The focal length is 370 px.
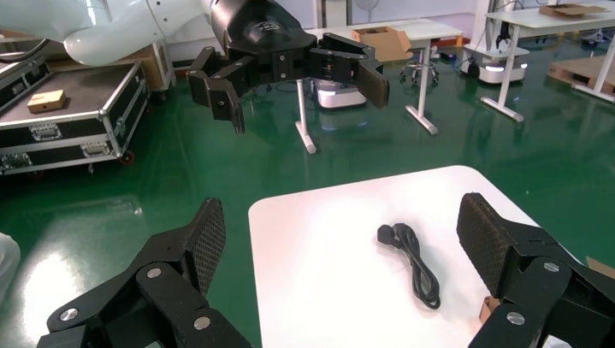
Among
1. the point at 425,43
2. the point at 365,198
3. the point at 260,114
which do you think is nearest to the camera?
the point at 365,198

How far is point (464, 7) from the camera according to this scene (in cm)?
376.9

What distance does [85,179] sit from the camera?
2.373 m

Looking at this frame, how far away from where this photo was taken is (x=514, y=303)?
0.271 ft

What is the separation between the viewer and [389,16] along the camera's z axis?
3.695 m

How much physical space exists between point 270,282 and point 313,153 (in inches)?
73.04

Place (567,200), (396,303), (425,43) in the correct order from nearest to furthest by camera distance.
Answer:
(396,303), (567,200), (425,43)

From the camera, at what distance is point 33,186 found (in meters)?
2.335

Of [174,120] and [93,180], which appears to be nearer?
[93,180]

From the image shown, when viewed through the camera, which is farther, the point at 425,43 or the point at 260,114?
the point at 260,114

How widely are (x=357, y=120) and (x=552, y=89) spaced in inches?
69.58

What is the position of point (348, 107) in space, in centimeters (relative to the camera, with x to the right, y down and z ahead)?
(33.9, -54.7, 308.9)

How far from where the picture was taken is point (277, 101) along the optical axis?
332.9 cm

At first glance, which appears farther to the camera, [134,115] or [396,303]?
[134,115]

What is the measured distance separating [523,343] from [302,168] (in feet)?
7.374

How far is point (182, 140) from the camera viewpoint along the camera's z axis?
2779 mm

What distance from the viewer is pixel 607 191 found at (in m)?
1.864

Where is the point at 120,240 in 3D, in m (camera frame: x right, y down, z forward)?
(-0.927, 0.332, 1.853)

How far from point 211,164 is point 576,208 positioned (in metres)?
2.068

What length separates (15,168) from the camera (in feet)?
7.374

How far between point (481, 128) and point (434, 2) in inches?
69.84

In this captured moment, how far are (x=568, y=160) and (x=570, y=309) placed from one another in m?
2.527

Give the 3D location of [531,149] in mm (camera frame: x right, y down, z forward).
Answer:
(1395, -154, 2280)
